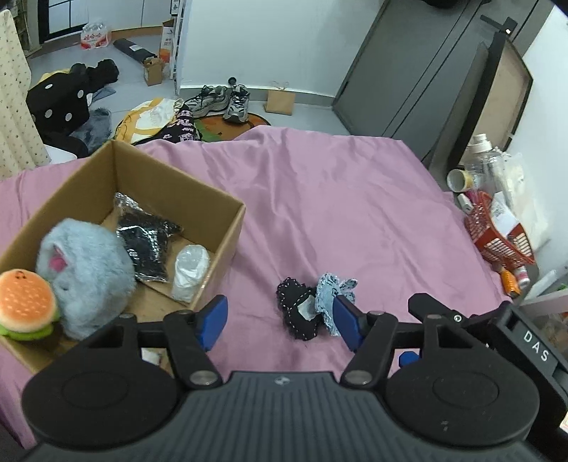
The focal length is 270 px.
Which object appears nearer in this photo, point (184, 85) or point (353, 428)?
point (353, 428)

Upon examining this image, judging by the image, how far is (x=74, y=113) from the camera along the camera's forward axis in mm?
760

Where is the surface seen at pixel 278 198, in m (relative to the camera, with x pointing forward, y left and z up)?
(0.337, 0.004, 0.050)

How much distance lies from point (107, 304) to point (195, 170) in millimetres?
214

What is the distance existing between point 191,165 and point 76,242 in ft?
0.676

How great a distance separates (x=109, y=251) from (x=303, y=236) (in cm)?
22.0

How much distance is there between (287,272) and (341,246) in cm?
8.8

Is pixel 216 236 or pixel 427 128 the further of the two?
pixel 427 128

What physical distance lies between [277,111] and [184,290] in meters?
1.258

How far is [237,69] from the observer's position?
1100mm

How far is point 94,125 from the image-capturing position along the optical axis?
0.873 meters

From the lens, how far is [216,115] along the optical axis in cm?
111.8

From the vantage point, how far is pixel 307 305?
0.260m

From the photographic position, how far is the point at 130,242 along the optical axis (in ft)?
0.727

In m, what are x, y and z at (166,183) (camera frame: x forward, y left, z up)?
(0.230, 0.109, 0.051)

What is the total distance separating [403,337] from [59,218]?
265mm

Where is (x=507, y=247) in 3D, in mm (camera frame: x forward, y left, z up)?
(401, -473, -22)

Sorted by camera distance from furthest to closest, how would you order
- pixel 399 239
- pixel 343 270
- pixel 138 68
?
pixel 138 68, pixel 399 239, pixel 343 270

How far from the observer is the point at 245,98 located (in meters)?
1.102

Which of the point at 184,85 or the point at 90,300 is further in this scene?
the point at 184,85

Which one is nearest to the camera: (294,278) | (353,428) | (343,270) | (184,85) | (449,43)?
(353,428)

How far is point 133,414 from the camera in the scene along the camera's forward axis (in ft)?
0.135

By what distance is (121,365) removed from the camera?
5.6 cm
